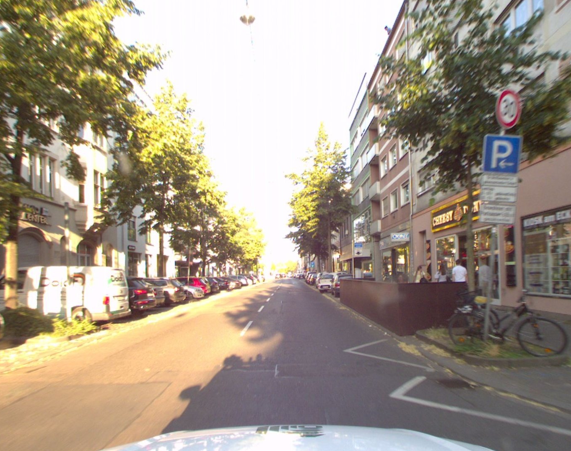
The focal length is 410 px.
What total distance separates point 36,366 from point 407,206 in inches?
813

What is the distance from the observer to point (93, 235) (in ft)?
83.0

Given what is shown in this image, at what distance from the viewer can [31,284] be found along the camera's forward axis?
12.3 metres

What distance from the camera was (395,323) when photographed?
9.93 metres

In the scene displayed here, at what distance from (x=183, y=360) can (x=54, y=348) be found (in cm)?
388

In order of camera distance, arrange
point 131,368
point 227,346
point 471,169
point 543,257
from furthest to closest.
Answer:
point 543,257 > point 471,169 > point 227,346 > point 131,368

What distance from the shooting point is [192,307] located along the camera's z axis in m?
19.6

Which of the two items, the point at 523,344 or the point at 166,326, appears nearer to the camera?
the point at 523,344

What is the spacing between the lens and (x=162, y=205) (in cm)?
2381

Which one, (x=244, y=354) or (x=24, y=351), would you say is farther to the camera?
(x=24, y=351)

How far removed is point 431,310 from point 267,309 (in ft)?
25.6

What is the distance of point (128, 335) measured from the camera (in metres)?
10.5

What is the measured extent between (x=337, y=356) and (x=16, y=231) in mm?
9301

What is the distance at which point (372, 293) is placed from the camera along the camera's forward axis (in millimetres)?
12870

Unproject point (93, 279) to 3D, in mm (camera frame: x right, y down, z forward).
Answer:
(-5707, 1618, 11959)

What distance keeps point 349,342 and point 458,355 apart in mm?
2414

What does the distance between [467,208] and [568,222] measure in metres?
6.28

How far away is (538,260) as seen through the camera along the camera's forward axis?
11.5 meters

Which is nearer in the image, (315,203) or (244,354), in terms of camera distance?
(244,354)

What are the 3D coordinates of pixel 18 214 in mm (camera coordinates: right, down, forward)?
(-7081, -257, 10855)

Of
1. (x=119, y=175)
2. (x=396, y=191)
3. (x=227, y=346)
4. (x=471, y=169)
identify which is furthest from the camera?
(x=396, y=191)

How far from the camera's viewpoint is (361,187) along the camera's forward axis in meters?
38.3

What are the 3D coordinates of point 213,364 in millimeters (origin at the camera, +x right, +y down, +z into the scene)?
(-1219, 2312, 6644)
